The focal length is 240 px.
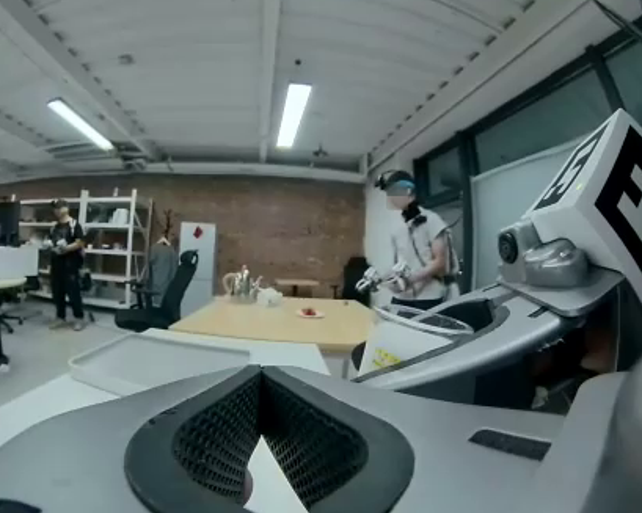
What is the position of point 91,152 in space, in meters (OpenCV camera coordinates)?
(-3.512, -1.692, 2.434)

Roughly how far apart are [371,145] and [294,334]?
3.48m

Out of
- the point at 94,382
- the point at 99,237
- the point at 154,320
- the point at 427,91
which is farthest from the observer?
the point at 99,237

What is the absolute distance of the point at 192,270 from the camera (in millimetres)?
1913

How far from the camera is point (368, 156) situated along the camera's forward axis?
3.96 metres

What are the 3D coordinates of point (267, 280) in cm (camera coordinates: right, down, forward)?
(-87.7, 40.0, 389.5)

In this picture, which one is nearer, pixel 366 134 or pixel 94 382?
pixel 94 382

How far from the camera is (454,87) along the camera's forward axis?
6.642 feet

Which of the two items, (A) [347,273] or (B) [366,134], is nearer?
(B) [366,134]

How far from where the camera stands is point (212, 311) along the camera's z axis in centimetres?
112.4

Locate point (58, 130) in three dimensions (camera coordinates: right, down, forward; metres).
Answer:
(-3.783, -1.956, 1.903)

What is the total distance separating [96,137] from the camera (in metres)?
1.86

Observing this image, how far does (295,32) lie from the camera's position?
4.854ft

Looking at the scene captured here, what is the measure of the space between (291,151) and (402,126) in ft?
5.80

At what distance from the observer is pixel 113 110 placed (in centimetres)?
182.1

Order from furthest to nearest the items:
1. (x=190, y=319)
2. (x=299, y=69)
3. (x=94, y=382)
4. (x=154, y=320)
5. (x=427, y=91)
(x=427, y=91) → (x=299, y=69) → (x=154, y=320) → (x=190, y=319) → (x=94, y=382)

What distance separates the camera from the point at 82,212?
8.037 feet

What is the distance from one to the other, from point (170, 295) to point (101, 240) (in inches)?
96.48

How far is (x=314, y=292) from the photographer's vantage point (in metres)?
4.11

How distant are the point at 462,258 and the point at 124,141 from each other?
16.367ft

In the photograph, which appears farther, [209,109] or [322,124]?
[322,124]

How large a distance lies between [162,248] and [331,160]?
3235 millimetres

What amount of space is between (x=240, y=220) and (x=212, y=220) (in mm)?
484
